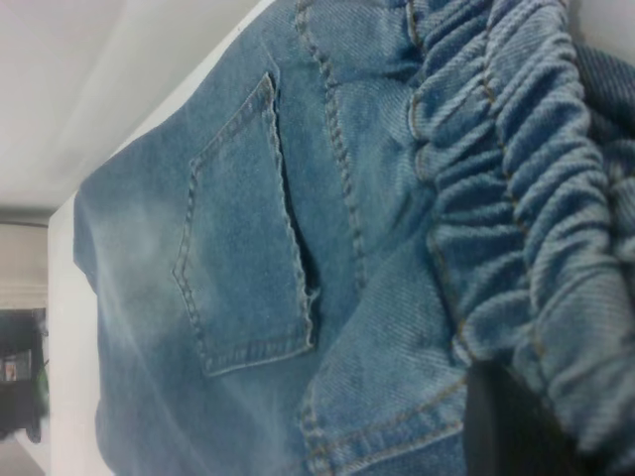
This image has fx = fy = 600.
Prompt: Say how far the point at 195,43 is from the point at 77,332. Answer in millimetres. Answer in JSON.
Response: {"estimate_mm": 396}

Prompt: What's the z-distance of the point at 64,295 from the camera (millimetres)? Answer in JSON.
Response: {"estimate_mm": 782}

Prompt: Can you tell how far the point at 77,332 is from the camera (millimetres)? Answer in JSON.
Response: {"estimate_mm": 712}

